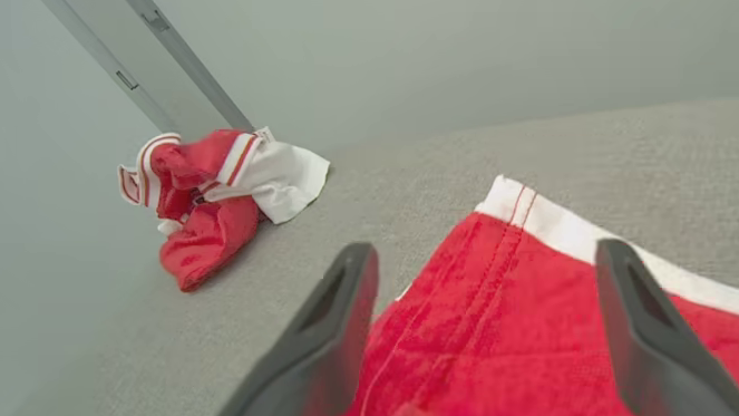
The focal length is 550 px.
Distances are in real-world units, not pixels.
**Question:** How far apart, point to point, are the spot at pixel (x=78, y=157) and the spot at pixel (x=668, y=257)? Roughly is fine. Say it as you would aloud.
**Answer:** eighty-eight centimetres

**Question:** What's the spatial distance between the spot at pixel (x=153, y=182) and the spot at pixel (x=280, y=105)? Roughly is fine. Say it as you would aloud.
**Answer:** fifty-one centimetres

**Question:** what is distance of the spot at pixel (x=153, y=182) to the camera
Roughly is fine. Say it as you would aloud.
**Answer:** forty-six centimetres

